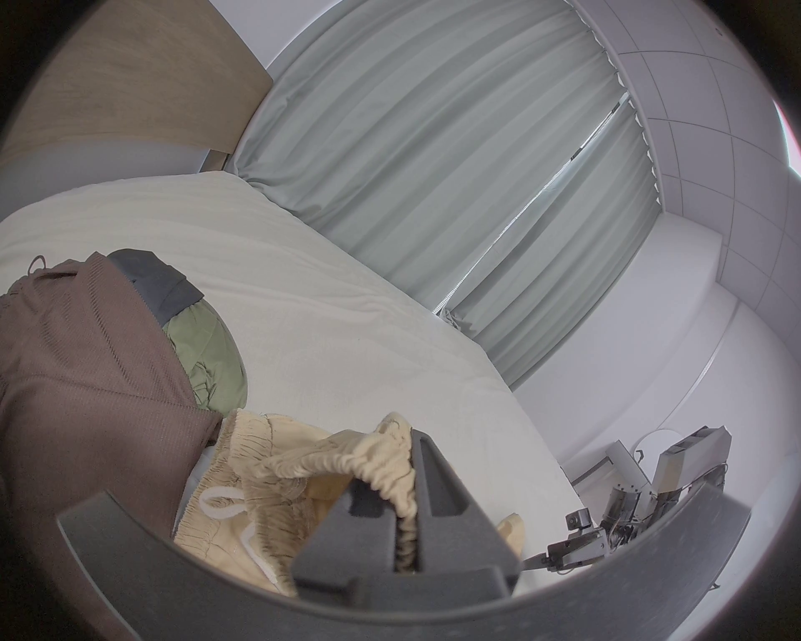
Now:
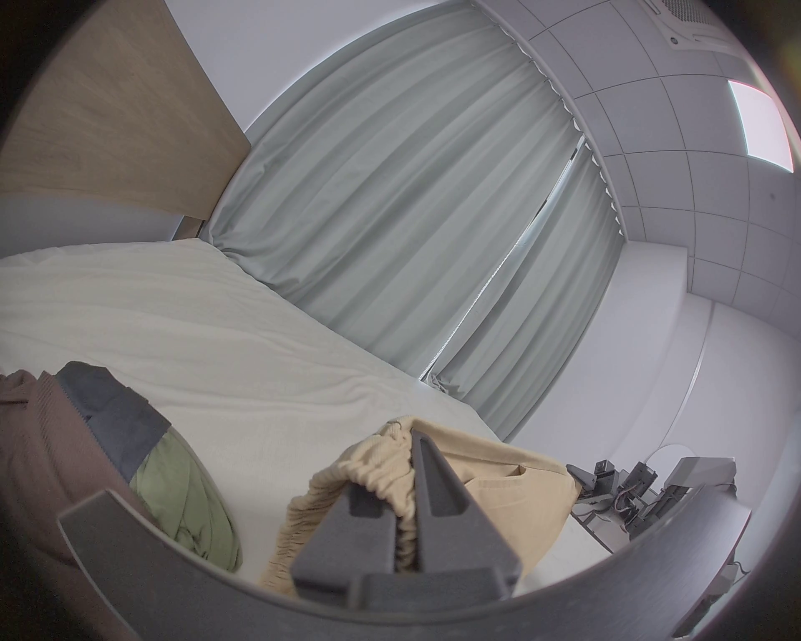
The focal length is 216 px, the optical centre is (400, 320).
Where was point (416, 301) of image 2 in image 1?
[436, 234]
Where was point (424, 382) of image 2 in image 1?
[438, 316]
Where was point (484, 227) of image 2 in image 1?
[511, 166]
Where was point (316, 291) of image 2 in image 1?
[337, 218]
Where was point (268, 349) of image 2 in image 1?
[290, 260]
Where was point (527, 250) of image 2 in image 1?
[555, 196]
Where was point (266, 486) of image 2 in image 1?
[279, 354]
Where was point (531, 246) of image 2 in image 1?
[560, 193]
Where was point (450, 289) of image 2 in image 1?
[471, 225]
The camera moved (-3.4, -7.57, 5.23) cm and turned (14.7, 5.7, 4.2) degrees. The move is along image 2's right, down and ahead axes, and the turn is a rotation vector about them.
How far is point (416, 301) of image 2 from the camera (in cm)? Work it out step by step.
Same point in image 1: (436, 234)
Lens distortion: small
Without the rotation = (436, 234) rotated by (-14.7, -5.7, -4.2) degrees = (409, 293)
Shift in y = 293 - 301 = -8 px, too small to triangulate
Depth ≈ 118.2 cm
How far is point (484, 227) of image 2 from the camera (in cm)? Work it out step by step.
Same point in image 1: (511, 166)
Lens distortion: too large to triangulate
Depth ≈ 116.4 cm
